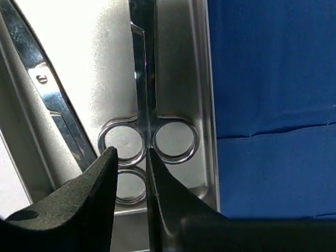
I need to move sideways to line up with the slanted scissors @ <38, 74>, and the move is 1.7 in left.
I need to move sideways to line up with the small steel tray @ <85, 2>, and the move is 0.8 in left.
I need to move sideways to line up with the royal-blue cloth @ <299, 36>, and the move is 3.0 in right.
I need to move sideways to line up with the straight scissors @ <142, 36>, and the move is 0.2 in right.
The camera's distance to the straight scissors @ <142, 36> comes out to 5.8 in.
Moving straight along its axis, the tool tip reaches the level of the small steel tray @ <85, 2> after 1.8 in.
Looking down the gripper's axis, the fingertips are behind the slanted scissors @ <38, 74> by 1.2 in.
